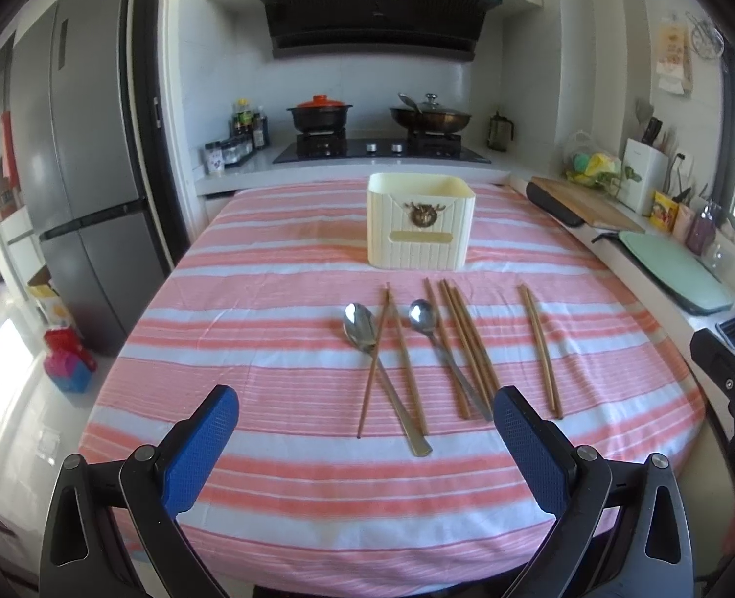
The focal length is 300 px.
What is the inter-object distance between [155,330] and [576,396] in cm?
56.1

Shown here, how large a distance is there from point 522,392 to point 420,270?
0.254m

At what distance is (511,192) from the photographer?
839mm

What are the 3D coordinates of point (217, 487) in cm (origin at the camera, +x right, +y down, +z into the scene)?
(-13.3, 16.7, 20.6)

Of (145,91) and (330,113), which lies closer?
(145,91)

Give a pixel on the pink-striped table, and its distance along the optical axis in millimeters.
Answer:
(279,467), 230 millimeters

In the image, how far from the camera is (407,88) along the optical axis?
1.153m

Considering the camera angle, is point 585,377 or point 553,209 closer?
point 585,377

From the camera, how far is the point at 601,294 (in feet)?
1.398

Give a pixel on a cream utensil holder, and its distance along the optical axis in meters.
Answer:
(419, 228), 0.436 meters

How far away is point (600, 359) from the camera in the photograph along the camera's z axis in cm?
31.6

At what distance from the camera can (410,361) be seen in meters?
0.331

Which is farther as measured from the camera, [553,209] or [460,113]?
[460,113]

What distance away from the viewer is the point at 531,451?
0.245 feet

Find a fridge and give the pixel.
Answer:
(89, 173)

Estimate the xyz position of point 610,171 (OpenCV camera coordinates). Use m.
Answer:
(0.804, -0.424, 0.690)

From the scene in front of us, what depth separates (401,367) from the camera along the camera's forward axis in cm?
32.6

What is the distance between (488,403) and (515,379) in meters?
0.051

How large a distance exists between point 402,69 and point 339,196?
0.889 m

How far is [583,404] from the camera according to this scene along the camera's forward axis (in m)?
0.264
